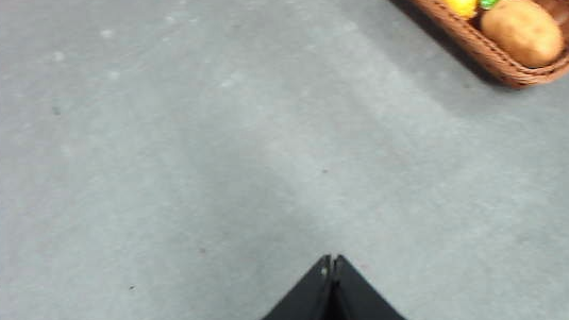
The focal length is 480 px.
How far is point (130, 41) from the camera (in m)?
0.61
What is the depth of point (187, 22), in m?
0.62
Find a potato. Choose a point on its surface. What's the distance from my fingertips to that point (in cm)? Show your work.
Where the fingertips would meet: pixel (332, 271), depth: about 13.3 cm
Potato: pixel (517, 23), depth: about 52.0 cm
Ahead = object depth - fingertip depth = 52.0 - 13.3 = 38.7 cm
Right of the fingertips: about 19.8 cm
Down from the fingertips: about -18.8 cm
Distance = sqrt(ahead^2 + right^2 + down^2) = sqrt(38.7^2 + 19.8^2 + (-18.8)^2) = 47.4 cm
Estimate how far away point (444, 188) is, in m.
0.50
